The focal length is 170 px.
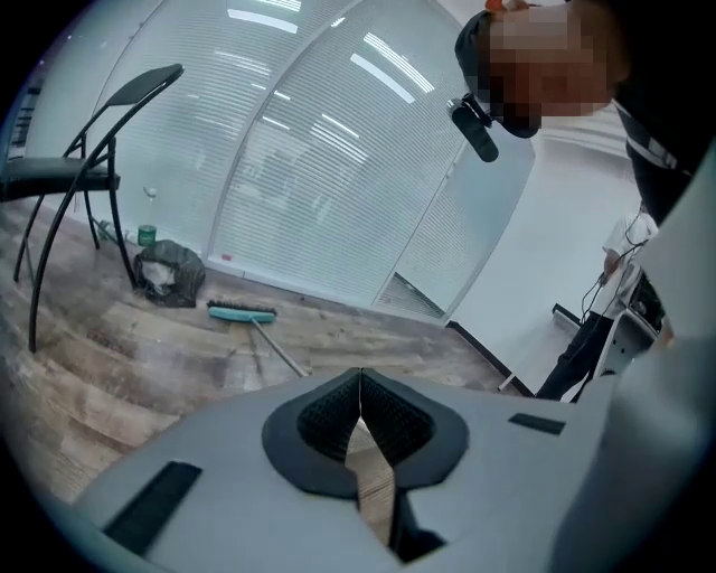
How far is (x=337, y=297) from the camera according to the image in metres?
1.089

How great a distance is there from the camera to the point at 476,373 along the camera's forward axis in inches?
43.07

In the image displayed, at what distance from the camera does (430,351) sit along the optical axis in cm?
108.6

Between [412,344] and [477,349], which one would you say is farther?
[477,349]

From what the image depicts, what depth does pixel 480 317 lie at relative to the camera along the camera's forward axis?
5.279 feet

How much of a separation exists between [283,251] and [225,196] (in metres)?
0.399

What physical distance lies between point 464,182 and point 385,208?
69.4 cm

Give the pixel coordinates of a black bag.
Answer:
(168, 272)

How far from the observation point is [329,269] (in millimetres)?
994

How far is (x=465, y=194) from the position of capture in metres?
1.060

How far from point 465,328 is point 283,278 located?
1908mm

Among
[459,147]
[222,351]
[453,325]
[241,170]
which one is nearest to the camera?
[222,351]

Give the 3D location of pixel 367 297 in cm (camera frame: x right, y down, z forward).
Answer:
(5.5, 8.0, 119.5)

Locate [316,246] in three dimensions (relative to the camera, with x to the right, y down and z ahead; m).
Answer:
(-0.241, -0.216, 0.903)

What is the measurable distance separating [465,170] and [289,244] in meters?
1.299

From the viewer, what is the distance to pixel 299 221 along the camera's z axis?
80.9 centimetres

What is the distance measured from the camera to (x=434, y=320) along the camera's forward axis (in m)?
1.669

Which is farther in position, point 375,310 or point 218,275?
point 375,310

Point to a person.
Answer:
(604, 302)
